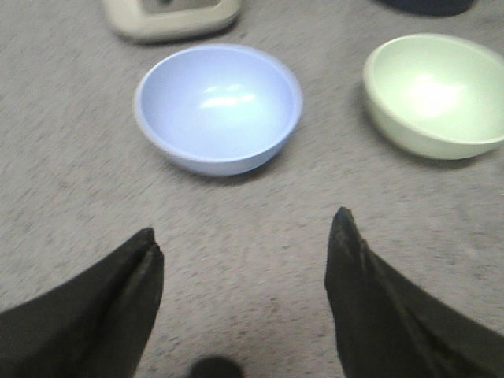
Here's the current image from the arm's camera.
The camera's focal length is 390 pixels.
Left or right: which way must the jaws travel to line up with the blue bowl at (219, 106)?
left
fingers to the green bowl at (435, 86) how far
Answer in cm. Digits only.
35.0
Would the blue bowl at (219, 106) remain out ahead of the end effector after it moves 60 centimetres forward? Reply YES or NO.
NO
